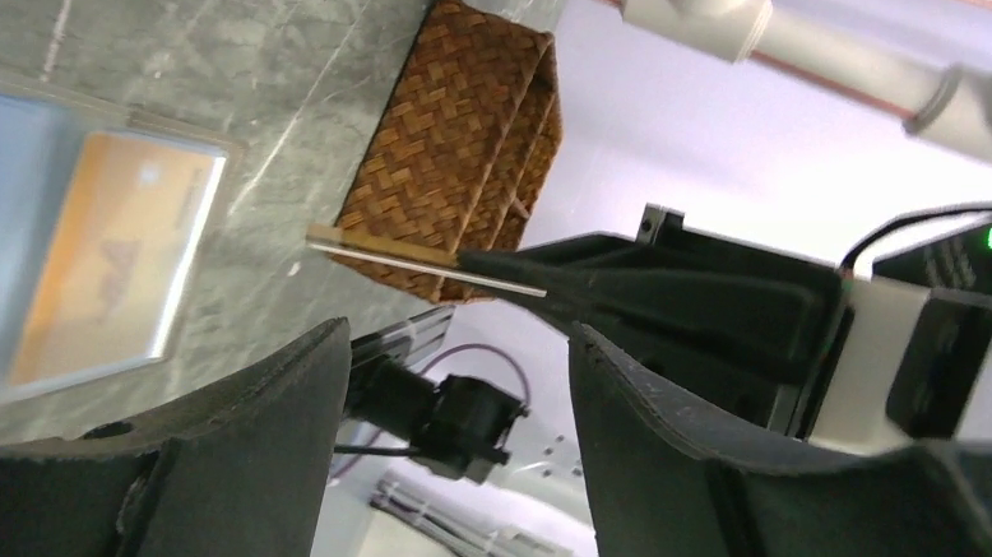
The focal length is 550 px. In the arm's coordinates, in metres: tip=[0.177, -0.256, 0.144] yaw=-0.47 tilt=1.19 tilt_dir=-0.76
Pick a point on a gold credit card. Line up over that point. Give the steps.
Gold credit card: pixel (142, 186)
Where the gripper would land: (98, 182)
Gap right in the image ≈ 0.009 m
Gap up in the image ≈ -0.015 m
Image right, in the arm's axes = (cos(yaw), sin(yaw)) = (cos(-0.47), sin(-0.47)) = (0.892, -0.453)
Image up, in the arm's axes = (-sin(yaw), cos(yaw)) = (0.453, 0.892)
Move = gap right × image right + gap up × image up = 0.009 × (0.892, -0.453) + (-0.015) × (0.453, 0.892) = (0.001, -0.017) m
Target = tip + move = (0.177, -0.256) + (0.001, -0.017) = (0.178, -0.273) m
Distance to move = √(0.001² + (-0.017)²) = 0.017 m
Already lined up (within 0.02 m)? 0.017 < 0.02, so yes
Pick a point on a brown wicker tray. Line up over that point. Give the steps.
Brown wicker tray: pixel (464, 143)
Where the gripper would land: (98, 182)
Gap right in the image ≈ 0.148 m
Gap up in the image ≈ -0.138 m (as if seen from straight overhead; perspective puts the point's pixel above the landing spot)
Image right, in the arm's axes = (cos(yaw), sin(yaw)) = (cos(-0.47), sin(-0.47)) = (0.892, -0.453)
Image up, in the arm's axes = (-sin(yaw), cos(yaw)) = (0.453, 0.892)
Move = gap right × image right + gap up × image up = 0.148 × (0.892, -0.453) + (-0.138) × (0.453, 0.892) = (0.070, -0.190) m
Target = tip + move = (0.177, -0.256) + (0.070, -0.190) = (0.247, -0.446) m
Distance to move = √(0.070² + (-0.190)²) = 0.202 m
Already lined up (within 0.02 m)? 0.202 ≥ 0.02, so no
